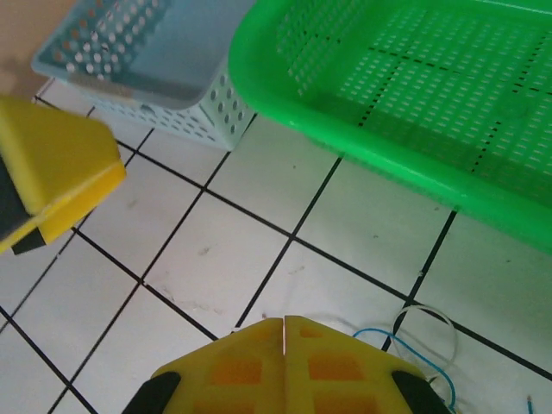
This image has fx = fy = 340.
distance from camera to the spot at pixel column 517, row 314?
The spot at pixel column 517, row 314 sits about 220 mm away.
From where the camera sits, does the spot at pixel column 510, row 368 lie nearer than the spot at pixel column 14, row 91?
Yes.
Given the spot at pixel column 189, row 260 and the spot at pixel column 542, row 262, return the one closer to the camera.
Looks like the spot at pixel column 542, row 262.
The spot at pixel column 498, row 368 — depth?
About 212 mm.
